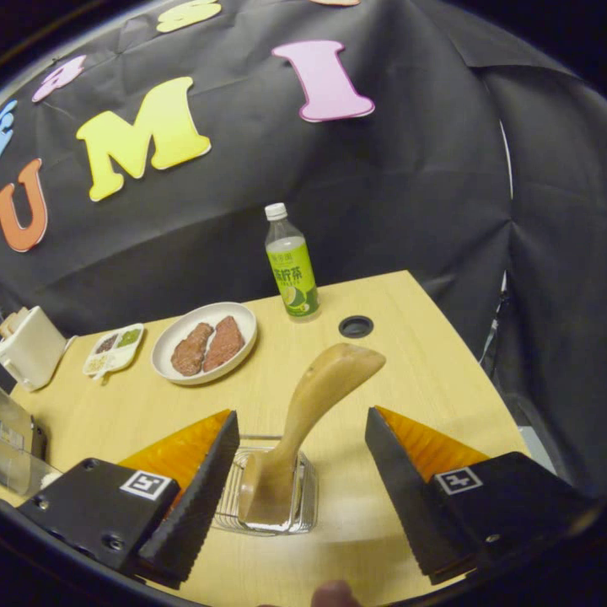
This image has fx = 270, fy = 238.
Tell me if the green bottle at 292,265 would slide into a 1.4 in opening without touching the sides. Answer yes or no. no
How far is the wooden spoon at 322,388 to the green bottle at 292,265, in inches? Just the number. 11.5
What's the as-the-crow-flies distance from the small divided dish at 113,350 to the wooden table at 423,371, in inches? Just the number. 23.5
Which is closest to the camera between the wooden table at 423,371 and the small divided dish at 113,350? wooden table
